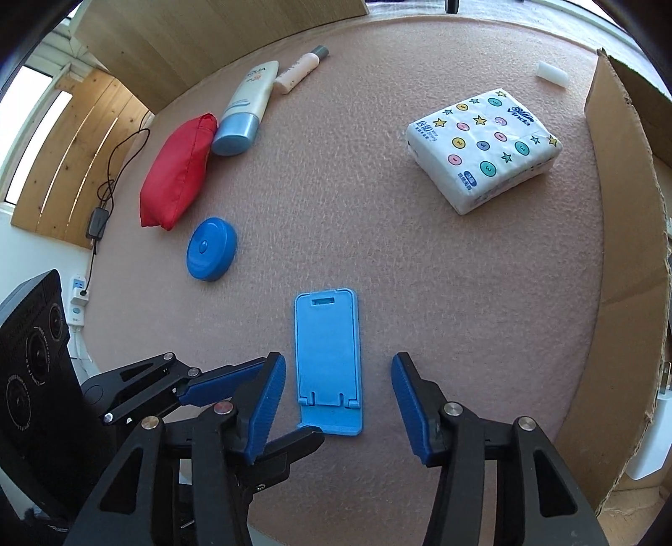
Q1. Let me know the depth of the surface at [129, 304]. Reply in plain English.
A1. Looks like 0.257 m.

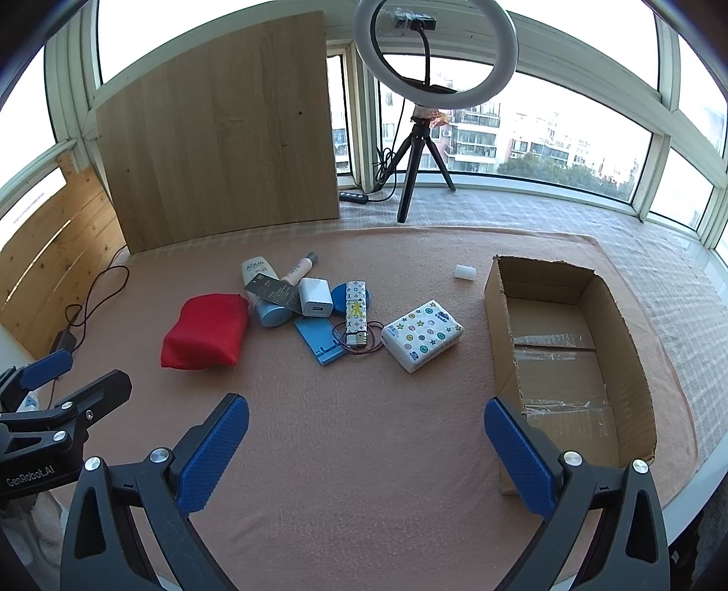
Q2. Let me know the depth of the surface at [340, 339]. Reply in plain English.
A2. Looks like 0.320 m.

